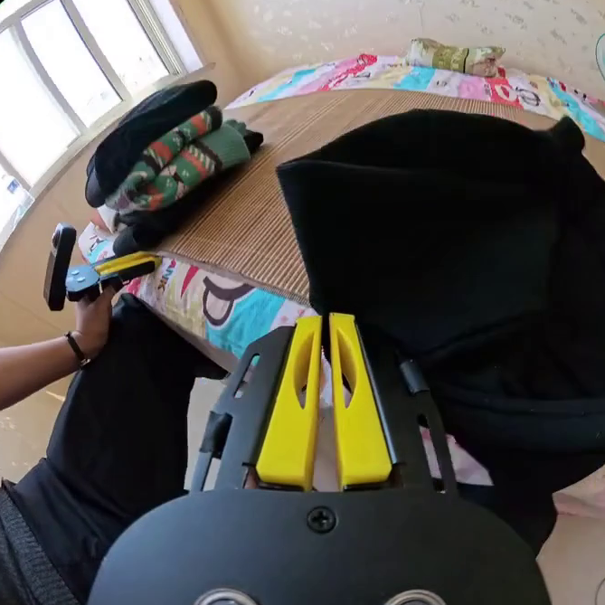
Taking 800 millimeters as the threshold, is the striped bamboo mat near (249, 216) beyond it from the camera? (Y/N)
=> N
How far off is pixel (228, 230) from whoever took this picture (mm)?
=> It's about 474 millimeters away.
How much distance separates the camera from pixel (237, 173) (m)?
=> Around 0.605 meters.
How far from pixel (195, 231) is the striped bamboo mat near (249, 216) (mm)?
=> About 126 millimeters.
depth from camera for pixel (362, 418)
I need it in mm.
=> Its depth is about 69 millimeters.
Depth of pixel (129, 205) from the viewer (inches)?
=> About 16.6 inches.
